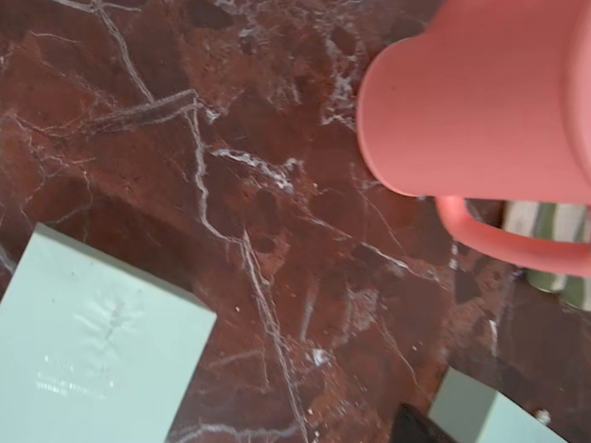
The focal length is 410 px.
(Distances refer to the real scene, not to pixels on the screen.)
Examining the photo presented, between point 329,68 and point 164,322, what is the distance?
17.3cm

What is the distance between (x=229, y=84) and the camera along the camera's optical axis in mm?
226

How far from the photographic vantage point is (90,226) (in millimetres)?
191

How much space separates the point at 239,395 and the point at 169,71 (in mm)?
179

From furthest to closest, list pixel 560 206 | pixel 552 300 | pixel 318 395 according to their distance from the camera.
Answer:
pixel 552 300
pixel 560 206
pixel 318 395

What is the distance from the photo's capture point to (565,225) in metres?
0.373

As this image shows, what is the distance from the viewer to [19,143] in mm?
169

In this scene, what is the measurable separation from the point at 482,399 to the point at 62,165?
294mm

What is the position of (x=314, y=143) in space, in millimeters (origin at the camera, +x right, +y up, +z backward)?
(9, 45, -260)

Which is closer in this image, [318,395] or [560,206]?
[318,395]

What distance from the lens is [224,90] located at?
22.5 cm

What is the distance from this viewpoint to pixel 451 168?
24.2cm

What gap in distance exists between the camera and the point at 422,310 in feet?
1.053

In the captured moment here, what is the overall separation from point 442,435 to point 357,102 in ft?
0.682

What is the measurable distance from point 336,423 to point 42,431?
0.188 metres

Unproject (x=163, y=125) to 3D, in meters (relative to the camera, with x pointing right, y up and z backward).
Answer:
(-0.070, 0.048, -0.208)

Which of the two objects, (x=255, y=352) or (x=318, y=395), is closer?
(x=255, y=352)

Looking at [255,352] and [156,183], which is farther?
[255,352]

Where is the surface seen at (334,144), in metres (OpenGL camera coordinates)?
(0.021, 0.045, -0.268)

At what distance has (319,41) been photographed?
0.256 meters

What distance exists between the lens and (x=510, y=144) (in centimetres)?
20.7

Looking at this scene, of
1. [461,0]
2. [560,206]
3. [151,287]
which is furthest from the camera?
[560,206]

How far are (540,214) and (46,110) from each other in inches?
13.71
